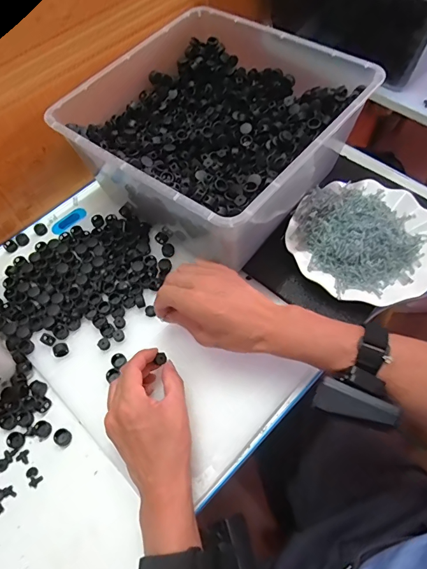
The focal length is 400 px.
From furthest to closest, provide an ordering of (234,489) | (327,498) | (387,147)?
(387,147) > (234,489) > (327,498)

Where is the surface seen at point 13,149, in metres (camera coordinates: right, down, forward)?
(-0.255, -0.172, 0.511)

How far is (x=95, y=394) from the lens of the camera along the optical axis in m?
0.451

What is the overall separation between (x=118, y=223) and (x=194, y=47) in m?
0.288

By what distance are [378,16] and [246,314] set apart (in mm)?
451

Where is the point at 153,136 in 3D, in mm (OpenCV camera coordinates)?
(-81, -201, 546)

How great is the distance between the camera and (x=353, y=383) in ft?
1.186

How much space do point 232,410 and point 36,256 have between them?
332 mm

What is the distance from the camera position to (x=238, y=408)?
0.445 m

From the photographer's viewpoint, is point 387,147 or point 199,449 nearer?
point 199,449

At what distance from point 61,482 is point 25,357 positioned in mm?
149

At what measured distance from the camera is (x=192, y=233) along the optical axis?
50.8cm

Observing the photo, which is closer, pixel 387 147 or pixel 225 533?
pixel 225 533

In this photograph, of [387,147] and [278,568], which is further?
[387,147]

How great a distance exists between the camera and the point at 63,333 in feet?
1.598

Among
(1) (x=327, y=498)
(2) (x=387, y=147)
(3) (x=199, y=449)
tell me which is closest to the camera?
(3) (x=199, y=449)

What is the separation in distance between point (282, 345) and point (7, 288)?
1.182 feet

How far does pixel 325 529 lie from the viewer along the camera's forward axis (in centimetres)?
47.8

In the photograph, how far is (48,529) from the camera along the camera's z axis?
0.396 metres

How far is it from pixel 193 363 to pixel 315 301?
0.165 meters

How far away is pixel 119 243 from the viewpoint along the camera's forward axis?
548 mm

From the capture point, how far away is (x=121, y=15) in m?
0.559

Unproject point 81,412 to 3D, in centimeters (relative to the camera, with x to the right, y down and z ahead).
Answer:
(-14.7, 14.3, 44.6)
